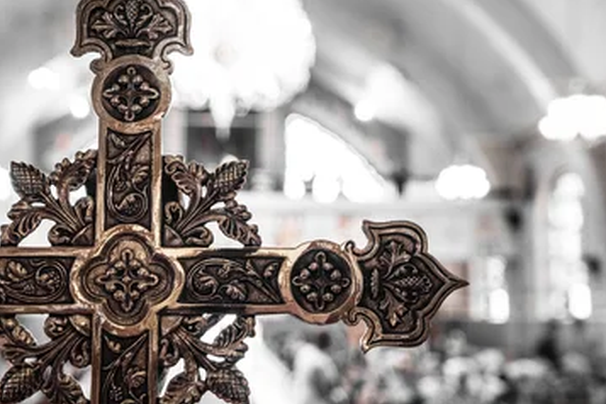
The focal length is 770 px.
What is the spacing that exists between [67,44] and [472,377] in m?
12.0

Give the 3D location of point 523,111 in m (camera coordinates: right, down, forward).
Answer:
(4.55, -1.88, 16.57)

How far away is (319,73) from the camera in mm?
21745

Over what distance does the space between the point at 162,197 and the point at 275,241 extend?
47.1 ft

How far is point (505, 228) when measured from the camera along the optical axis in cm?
1712

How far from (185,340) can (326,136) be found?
69.9ft

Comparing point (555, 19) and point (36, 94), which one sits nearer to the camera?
point (555, 19)

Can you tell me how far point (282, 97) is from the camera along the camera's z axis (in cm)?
1222

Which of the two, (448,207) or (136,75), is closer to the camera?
(136,75)

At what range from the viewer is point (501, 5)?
554 inches

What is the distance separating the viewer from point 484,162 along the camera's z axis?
57.8 feet

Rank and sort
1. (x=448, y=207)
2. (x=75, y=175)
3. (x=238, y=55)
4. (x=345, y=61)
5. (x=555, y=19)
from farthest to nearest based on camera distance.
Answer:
(x=345, y=61) → (x=448, y=207) → (x=555, y=19) → (x=238, y=55) → (x=75, y=175)

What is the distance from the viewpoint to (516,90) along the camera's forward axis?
53.1 feet

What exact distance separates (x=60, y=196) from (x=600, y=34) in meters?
13.2

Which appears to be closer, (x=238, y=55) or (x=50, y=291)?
(x=50, y=291)

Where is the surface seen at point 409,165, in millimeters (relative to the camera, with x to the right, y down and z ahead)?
(2935, -1001, 21762)

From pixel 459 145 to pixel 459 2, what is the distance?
16.7 ft

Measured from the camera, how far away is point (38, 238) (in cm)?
1281

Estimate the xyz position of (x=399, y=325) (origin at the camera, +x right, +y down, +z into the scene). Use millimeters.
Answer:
(154, 198, 1249)

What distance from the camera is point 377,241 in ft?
4.17

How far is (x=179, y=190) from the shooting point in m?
1.26

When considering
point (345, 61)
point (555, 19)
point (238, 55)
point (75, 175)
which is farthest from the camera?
point (345, 61)

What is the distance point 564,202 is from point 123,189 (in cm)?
1600
